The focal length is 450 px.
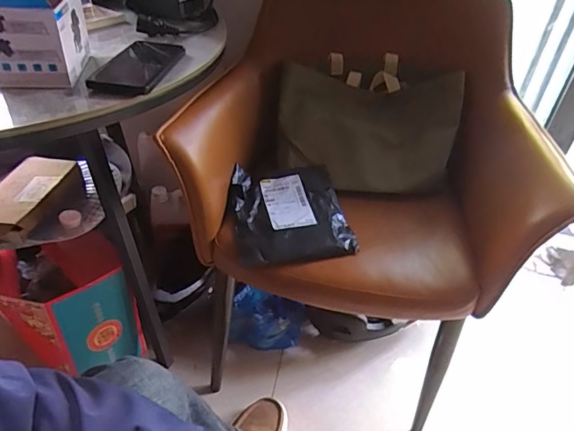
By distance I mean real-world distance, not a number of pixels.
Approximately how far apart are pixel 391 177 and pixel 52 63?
59.6cm

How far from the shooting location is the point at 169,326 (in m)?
1.04

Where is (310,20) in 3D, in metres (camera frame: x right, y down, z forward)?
(0.046, -0.380, 0.884)

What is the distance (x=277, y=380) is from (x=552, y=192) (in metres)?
0.69

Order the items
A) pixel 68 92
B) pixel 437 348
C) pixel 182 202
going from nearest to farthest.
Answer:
pixel 68 92 → pixel 437 348 → pixel 182 202

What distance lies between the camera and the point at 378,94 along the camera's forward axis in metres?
0.91

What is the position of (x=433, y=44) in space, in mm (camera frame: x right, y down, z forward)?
(280, -327, 867)

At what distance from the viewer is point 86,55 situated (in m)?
0.60

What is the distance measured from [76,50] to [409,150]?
1.944ft

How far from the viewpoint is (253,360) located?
106.3 centimetres

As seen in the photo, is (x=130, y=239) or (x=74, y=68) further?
(x=130, y=239)

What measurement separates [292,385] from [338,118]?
0.59 m

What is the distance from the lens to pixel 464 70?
85.5 cm

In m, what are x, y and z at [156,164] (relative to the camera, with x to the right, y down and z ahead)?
(-0.359, -0.139, 1.249)

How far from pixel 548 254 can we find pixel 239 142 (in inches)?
41.76

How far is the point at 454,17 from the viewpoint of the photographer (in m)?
0.84

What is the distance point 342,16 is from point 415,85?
7.73 inches

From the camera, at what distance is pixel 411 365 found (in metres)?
1.08

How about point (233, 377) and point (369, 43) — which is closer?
point (369, 43)

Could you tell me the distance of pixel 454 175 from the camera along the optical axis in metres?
0.84

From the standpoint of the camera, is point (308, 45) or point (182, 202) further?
point (182, 202)

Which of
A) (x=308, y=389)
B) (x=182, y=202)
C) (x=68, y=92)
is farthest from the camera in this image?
(x=182, y=202)

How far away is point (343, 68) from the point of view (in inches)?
36.17
